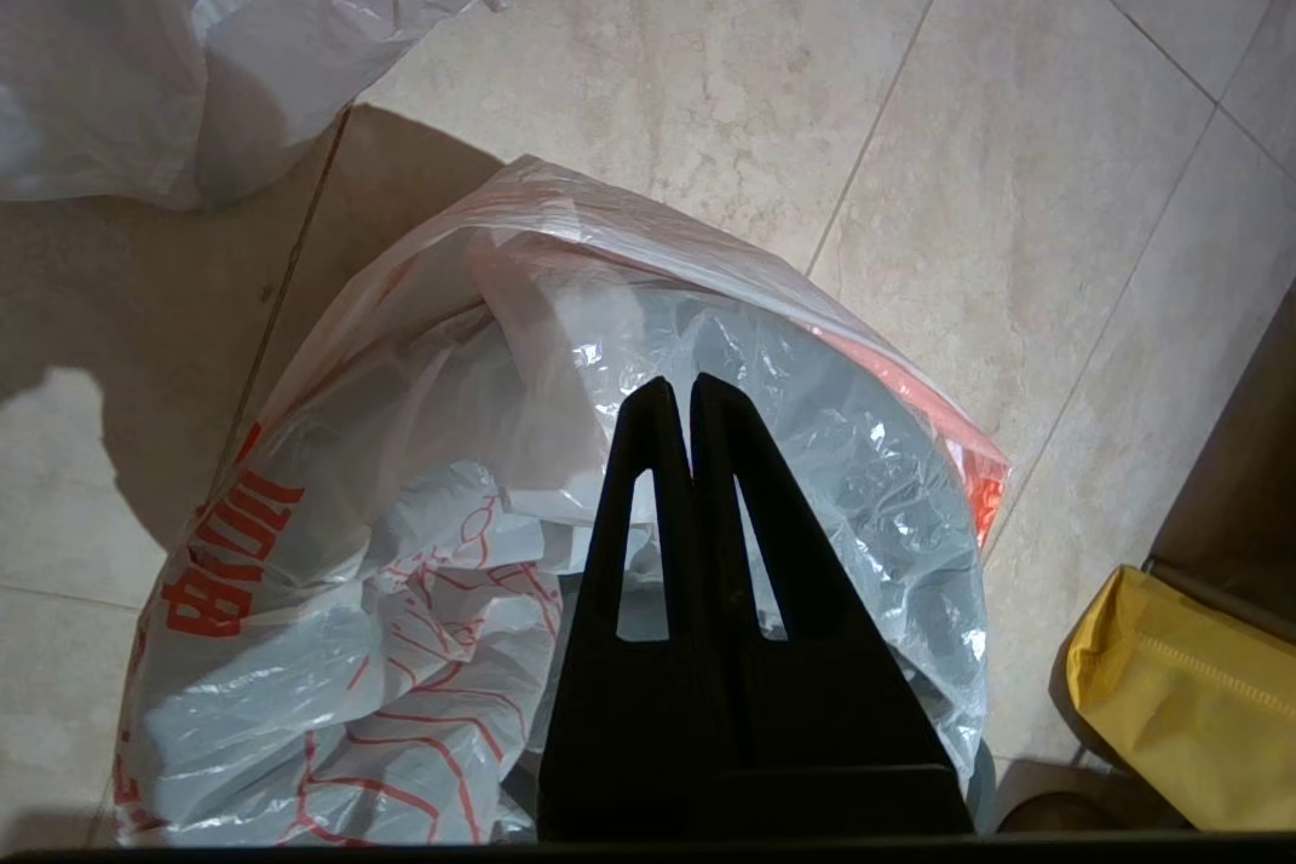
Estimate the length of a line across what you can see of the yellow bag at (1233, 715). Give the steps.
Actual size ≈ 18.5 cm
Opposite edges: (1186, 816), (1279, 620)
Apparent size = √((1279 - 1186)² + (816 - 620)²) = 217 px
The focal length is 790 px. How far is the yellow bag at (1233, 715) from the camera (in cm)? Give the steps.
Depth = focal length × actual size / apparent size = 790 × 18.5 / 217 = 67.4 cm
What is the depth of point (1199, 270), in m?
0.674
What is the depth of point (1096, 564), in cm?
73.6
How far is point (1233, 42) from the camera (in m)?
0.611
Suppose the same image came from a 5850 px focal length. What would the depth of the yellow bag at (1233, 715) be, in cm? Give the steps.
Depth = focal length × actual size / apparent size = 5850 × 18.5 / 217 = 498.7 cm
